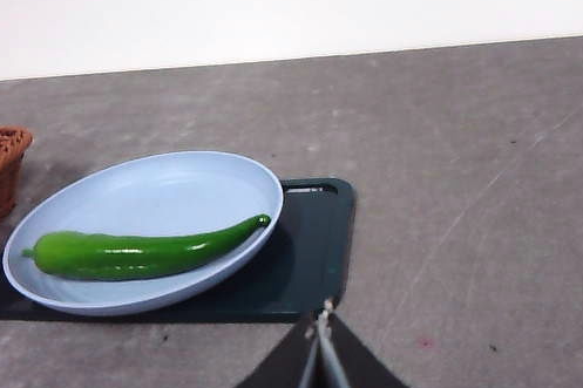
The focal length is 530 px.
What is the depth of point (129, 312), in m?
0.324
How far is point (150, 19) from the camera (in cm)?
73.7
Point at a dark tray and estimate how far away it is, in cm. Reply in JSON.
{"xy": [298, 270], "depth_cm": 36.6}
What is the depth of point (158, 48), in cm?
75.8
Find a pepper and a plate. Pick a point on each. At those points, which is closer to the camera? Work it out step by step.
Pepper: at (68, 254), depth: about 35.4 cm
Plate: at (175, 194), depth: about 45.5 cm
Depths: 35.4 < 45.5
Answer: pepper
